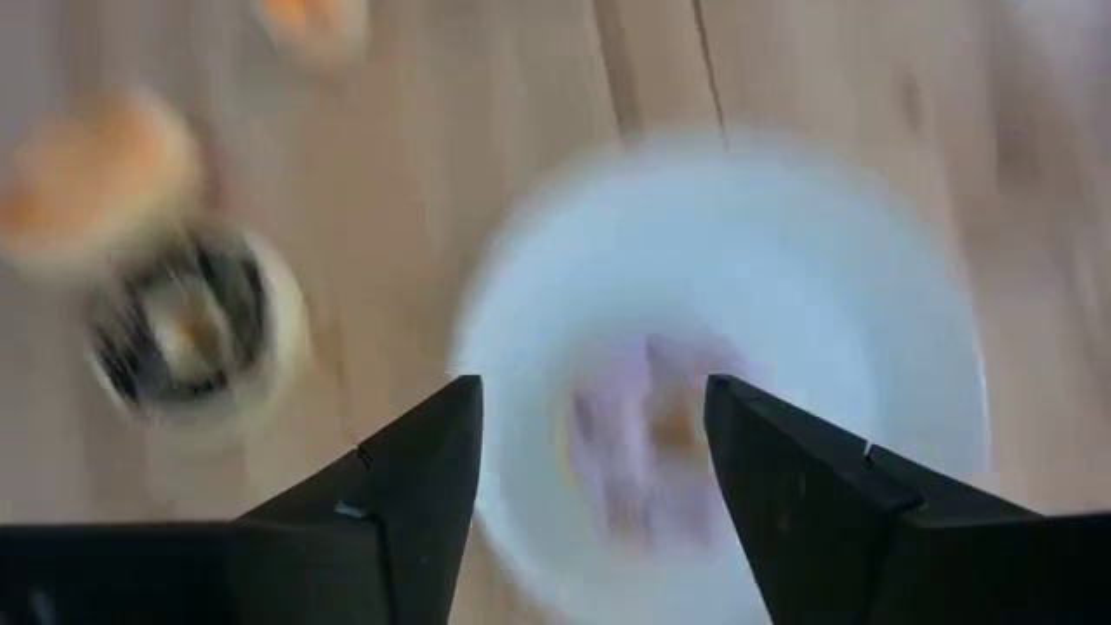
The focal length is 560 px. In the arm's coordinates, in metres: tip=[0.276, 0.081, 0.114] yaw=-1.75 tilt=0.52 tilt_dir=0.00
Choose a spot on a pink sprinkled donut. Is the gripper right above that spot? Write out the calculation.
Pink sprinkled donut: pixel (650, 434)
Where the gripper would land: (609, 399)
Error right in the picture ~ 0.017 m
Error up in the picture ~ -0.014 m
Picture right, in the arm's axes = (cos(yaw), sin(yaw)) = (cos(-1.75), sin(-1.75)) = (-0.178, -0.984)
Picture up, in the arm's axes = (-sin(yaw), cos(yaw)) = (0.984, -0.178)
Move = error right * picture right + error up * picture up = 0.017 * (-0.178, -0.984) + (-0.014) * (0.984, -0.178) = (-0.017, -0.014) m
New position = tip + move = (0.276, 0.081) + (-0.017, -0.014) = (0.259, 0.067) m
Length of the move = sqrt((-0.017)**2 + (-0.014)**2) = 0.022 m
Lined up (within 0.02 m)? 0.022 >= 0.02, so no
